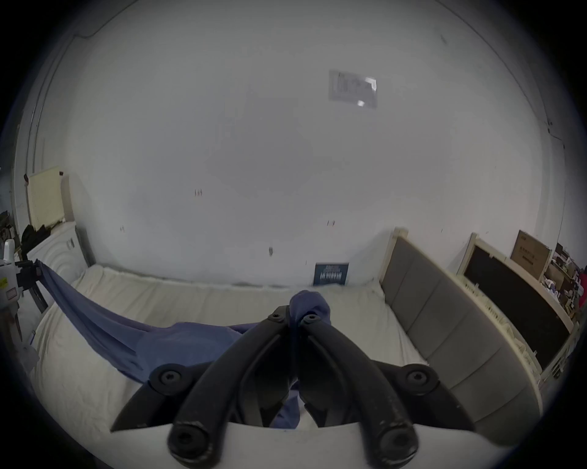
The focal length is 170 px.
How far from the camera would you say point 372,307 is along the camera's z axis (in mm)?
686

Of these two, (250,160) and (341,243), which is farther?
(341,243)

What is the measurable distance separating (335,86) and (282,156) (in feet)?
1.30

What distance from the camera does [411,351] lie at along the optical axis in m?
0.42

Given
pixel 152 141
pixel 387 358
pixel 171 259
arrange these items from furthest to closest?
pixel 171 259 > pixel 152 141 > pixel 387 358

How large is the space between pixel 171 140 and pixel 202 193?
0.30m

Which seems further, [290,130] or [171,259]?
[171,259]

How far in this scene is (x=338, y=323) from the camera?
61.5 centimetres

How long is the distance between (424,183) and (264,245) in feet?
2.88

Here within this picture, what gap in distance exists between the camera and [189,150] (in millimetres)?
615

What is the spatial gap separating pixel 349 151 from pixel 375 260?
568 mm

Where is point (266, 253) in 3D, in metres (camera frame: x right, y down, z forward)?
(-0.131, 0.092, 0.819)

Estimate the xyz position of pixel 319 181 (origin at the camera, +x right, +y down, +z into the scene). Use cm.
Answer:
(10.7, -22.4, 70.5)

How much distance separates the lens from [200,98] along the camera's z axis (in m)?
0.53

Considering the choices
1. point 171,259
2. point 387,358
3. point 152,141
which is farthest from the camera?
point 171,259

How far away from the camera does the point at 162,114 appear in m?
0.53

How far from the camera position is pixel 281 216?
756mm

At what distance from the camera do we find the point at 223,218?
0.74m

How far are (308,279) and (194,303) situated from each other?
57.1cm

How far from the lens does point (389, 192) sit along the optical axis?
2.390ft

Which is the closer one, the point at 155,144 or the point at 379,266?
the point at 155,144

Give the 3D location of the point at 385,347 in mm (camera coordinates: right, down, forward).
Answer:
(327, 400, 474)

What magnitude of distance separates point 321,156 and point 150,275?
3.728 ft
